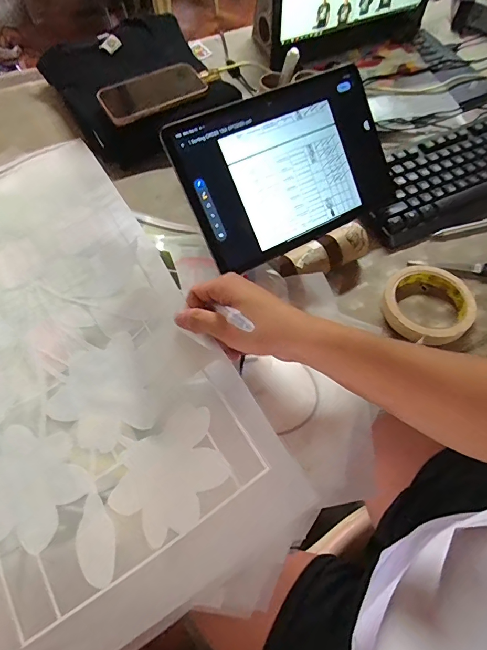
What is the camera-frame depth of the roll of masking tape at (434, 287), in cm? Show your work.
Edges: (380, 307), (477, 307)
Physical size parallel to the image plane ≈ 10.8 cm
Size in the image = 477 - 380 = 97 px
Focal length ≈ 390 px
Depth = focal length × physical size / size in the image = 390 × 10.8 / 97 = 43.4 cm
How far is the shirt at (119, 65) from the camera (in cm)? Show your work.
Edges: (74, 121), (187, 43)
Physical size parallel to the image plane ≈ 21.0 cm
Size in the image = √((187 - 74)² + (121 - 43)²) = 137 px
Depth = focal length × physical size / size in the image = 390 × 21.0 / 137 = 59.8 cm
